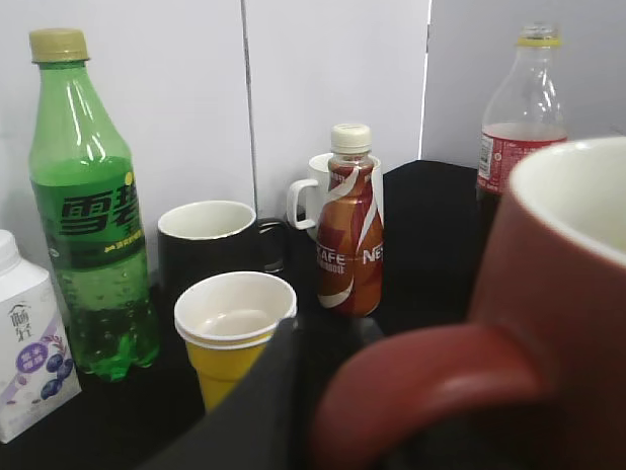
- In this image, is the spot at pixel 116,34 over 56 cm away from the camera? (Y/N)
- N
- Straight-line distance, the spot at pixel 41,230 to the spot at pixel 93,94 (cm)? Tell me briefly.
- Best guess: 13.7 cm.
- The white carton at 21,339 and the spot at pixel 58,94: distance (cm)? Tell me briefly.
- Close to 15.0 cm.
- please estimate depth for the white carton at 21,339
Use cm. Tell me briefly.
- It's about 30.8 cm away.
- Range to the spot at pixel 289,62 (cm)? Tell me briefly.
- Somewhere near 56.8 cm.
- Compute the depth of the spot at pixel 93,94 in camera coordinates. Use cm. Tell me briefly.
- I'd estimate 31.2 cm.
